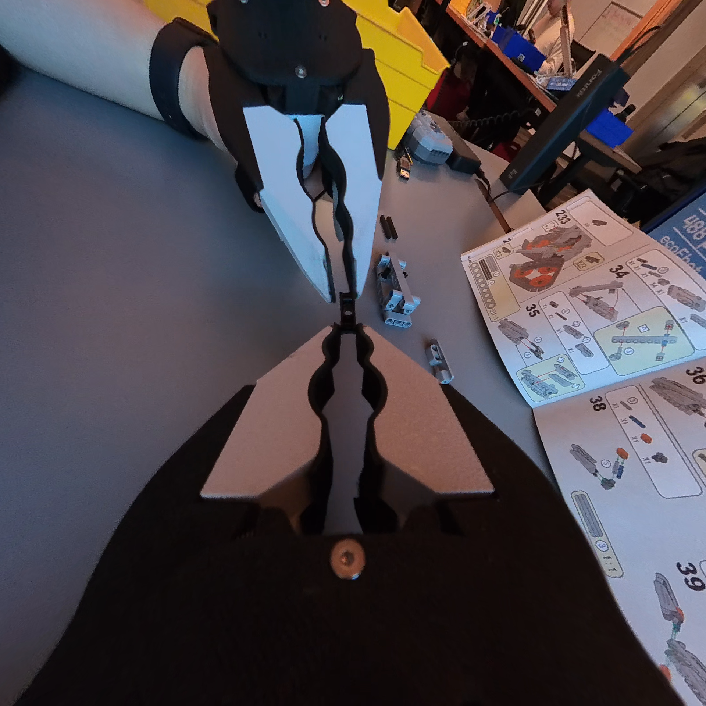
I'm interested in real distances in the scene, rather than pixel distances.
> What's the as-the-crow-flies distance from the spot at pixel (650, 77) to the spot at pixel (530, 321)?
I get 6.708 m.
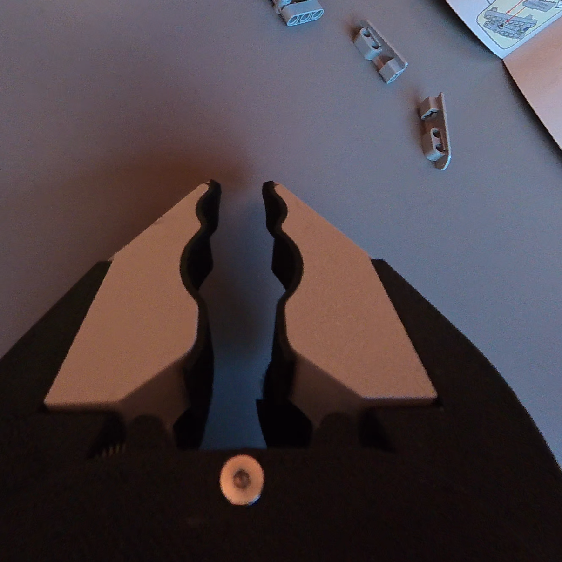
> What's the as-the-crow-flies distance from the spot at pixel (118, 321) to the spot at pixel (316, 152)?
I get 0.127 m.
